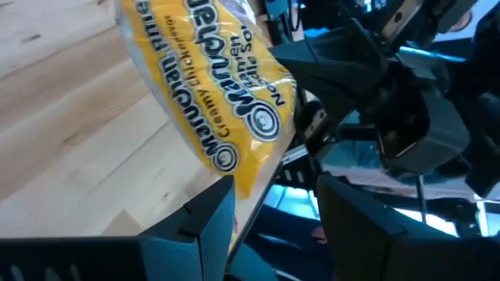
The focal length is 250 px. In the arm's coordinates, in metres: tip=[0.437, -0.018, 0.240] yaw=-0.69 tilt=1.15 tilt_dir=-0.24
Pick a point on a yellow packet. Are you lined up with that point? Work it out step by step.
Yellow packet: at (221, 85)
Where the gripper would land if it went straight down: (25, 174)
Gap right in the picture ≈ 0.014 m
Gap up in the picture ≈ 0.053 m
Picture right, in the arm's axes = (cos(yaw), sin(yaw)) = (cos(-0.69), sin(-0.69)) = (0.771, -0.637)
Picture up, in the arm's axes = (-sin(yaw), cos(yaw)) = (0.637, 0.771)
Move = gap right * picture right + gap up * picture up = 0.014 * (0.771, -0.637) + 0.053 * (0.637, 0.771) = (0.045, 0.032) m
New position = tip + move = (0.437, -0.018) + (0.045, 0.032) = (0.482, 0.014) m
Distance to move = sqrt(0.045^2 + 0.032^2) = 0.055 m
Lined up (within 0.02 m)? 0.055 >= 0.02, so no
